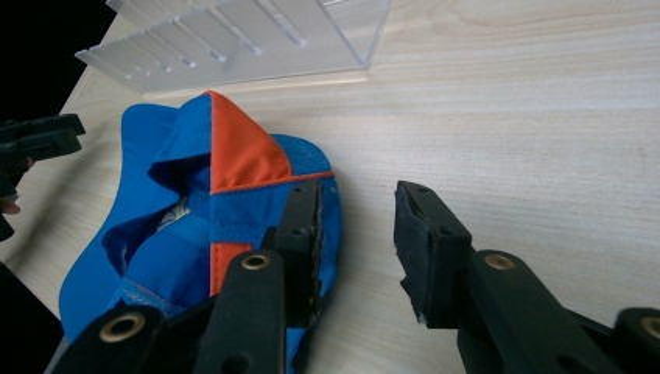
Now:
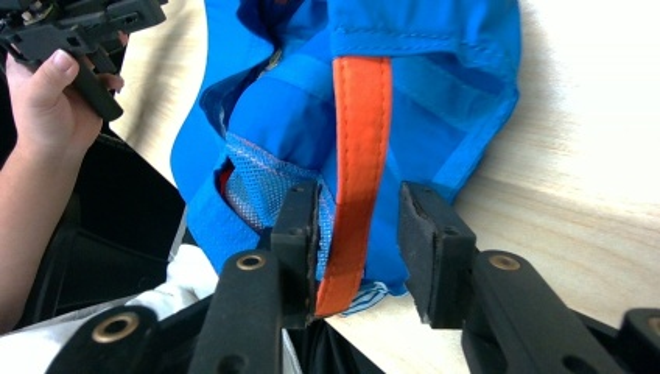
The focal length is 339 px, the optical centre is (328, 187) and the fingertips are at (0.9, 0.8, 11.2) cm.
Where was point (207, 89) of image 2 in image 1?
[112, 229]
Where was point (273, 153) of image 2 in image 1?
[165, 298]
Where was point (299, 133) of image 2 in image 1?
[190, 280]
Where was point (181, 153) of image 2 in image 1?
[72, 286]
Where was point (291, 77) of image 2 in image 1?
[187, 234]
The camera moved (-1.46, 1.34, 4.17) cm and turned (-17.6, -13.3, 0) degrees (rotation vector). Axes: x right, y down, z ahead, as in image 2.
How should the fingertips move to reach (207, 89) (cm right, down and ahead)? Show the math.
In image 1: (112, 229)
Lens distortion: small
Corrected for the turn = (112, 229) rotated by (17.6, 13.3, 0) degrees = (209, 125)
Shift in y = 125 - 89 = 36 px
Pixels from centre = 125 - 187 = -62 px
Depth = (focal length * move down - pixels from centre * move ahead) / shift = (339 * 1.34 - (-62) * 4.17) / 36 = (454.26 - (-258.54)) / 36 = 712.8 / 36 = 19.8 cm
Right of the camera = (x - centre x) * depth / focal length = (207 - 328) * 19.8 / 339 = -7.1 cm
Down from the camera = (y - centre y) * depth / focal length = (89 - 187) * 19.8 / 339 = -5.7 cm
Offset = (right, down, depth) - fingertips = (-7.1, -5.7, 19.8) - (0.9, 0.8, 11.2) = (-8.0, -6.5, 8.6) cm
Would the fingertips close on that exact spot? no
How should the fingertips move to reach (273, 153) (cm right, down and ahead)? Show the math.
In image 1: (165, 298)
Lens distortion: small
Corrected for the turn = (165, 298) rotated by (17.6, 13.3, 0) degrees = (259, 186)
Shift in y = 186 - 153 = 33 px
Pixels from centre = 186 - 187 = -1 px
Depth = (focal length * move down - pixels from centre * move ahead) / shift = (339 * 1.34 - (-1) * 4.17) / 33 = (454.26 - (-4.17)) / 33 = 458.43 / 33 = 13.9 cm
Right of the camera = (x - centre x) * depth / focal length = (273 - 328) * 13.9 / 339 = -2.3 cm
Down from the camera = (y - centre y) * depth / focal length = (153 - 187) * 13.9 / 339 = -1.4 cm
Offset = (right, down, depth) - fingertips = (-2.3, -1.4, 13.9) - (0.9, 0.8, 11.2) = (-3.2, -2.2, 2.7) cm
Would the fingertips close on that exact spot? no
